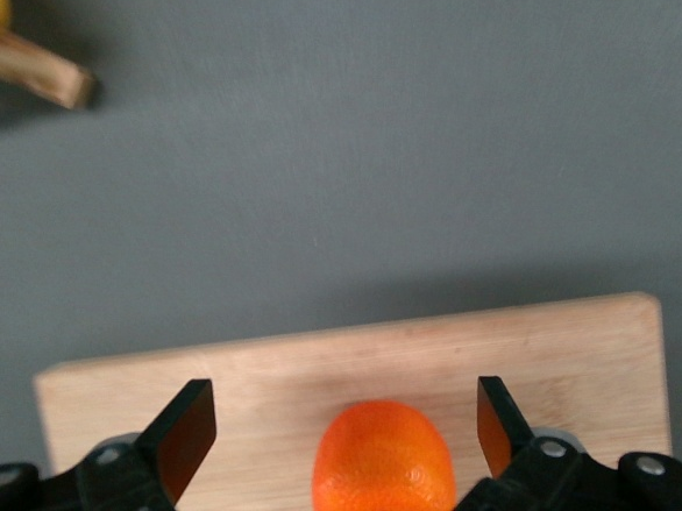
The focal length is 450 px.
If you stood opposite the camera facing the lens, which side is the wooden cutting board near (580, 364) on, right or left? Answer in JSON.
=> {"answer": "left"}
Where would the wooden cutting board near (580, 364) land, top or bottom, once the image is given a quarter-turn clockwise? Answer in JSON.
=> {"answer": "bottom"}
